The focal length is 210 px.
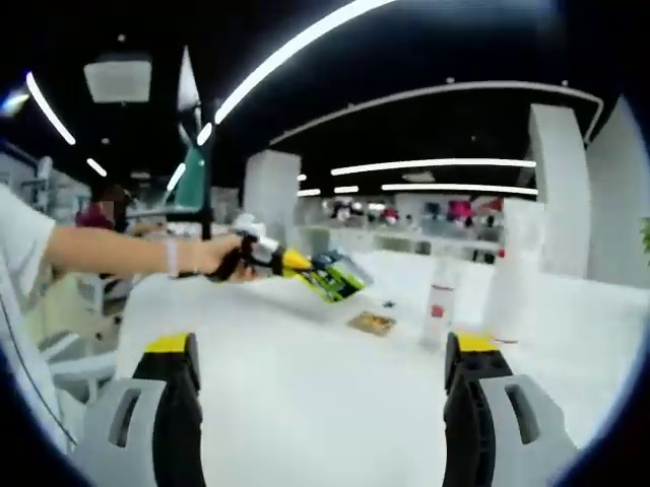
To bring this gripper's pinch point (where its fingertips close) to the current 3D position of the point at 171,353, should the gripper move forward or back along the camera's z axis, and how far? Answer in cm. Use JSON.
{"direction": "back", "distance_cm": 5.9}

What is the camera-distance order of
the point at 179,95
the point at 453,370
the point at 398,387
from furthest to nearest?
the point at 179,95, the point at 398,387, the point at 453,370

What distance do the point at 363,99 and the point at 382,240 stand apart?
2.20m

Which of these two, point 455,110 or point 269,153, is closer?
point 455,110

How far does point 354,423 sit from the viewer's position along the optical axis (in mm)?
124

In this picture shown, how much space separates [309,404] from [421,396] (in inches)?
4.08

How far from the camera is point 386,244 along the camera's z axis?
114.46 inches

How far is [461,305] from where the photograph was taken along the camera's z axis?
1.187ft

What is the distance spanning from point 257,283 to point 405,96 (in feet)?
9.82

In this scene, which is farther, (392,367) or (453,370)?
(392,367)

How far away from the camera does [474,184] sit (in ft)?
13.26

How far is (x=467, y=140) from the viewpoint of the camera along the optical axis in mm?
3003

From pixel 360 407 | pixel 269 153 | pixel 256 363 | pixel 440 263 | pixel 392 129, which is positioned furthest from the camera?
pixel 269 153

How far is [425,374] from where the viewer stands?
178 millimetres

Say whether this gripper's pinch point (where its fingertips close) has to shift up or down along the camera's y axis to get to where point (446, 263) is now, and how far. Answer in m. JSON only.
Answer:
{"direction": "up", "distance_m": 0.031}

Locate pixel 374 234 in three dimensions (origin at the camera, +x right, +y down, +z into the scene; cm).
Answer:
(70.0, -11.1, 290.9)

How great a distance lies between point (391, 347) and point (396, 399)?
9.5 cm

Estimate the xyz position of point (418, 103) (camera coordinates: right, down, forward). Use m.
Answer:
(1.435, -2.087, 2.511)

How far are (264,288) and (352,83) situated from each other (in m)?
3.10

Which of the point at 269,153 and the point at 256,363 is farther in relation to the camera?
the point at 269,153

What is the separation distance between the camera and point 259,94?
2827mm

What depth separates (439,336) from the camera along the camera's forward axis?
22.6 cm

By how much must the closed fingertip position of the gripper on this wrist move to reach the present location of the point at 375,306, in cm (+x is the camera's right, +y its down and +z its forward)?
(8.5, 6.3, 25.2)

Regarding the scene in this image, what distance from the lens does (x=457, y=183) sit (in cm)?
426.2

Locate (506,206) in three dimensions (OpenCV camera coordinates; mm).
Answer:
(194, -39, 165)

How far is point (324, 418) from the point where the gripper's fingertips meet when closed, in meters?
0.09

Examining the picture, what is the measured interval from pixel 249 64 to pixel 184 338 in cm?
308.2
